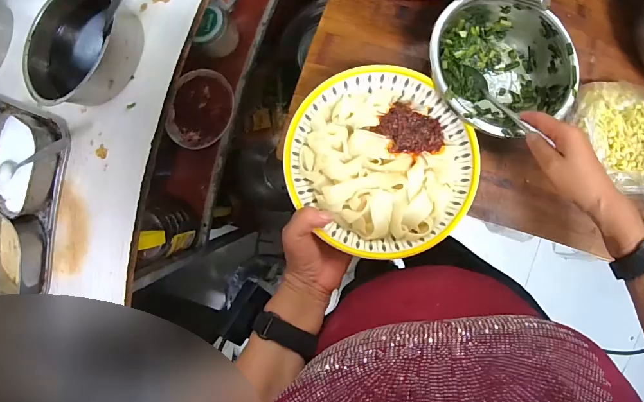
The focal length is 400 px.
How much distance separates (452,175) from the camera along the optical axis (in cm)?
40.6

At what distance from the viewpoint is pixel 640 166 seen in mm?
396

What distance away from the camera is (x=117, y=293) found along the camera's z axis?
15.21 inches

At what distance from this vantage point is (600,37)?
1.396 ft

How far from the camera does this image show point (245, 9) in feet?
2.425

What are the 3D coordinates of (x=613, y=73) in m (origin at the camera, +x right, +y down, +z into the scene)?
(0.405, -0.191, 0.428)

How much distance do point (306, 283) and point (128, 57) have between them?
296mm

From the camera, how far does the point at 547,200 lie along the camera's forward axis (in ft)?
1.488

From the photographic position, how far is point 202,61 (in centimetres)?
76.0

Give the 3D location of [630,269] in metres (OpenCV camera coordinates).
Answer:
(0.272, 0.061, 0.269)

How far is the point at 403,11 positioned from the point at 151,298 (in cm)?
72.3

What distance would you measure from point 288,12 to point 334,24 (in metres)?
0.692

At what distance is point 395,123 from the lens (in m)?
0.401

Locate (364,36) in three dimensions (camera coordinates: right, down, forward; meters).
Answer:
(0.047, -0.208, 0.466)

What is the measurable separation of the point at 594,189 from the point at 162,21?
0.456m

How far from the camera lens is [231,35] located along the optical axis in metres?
0.708
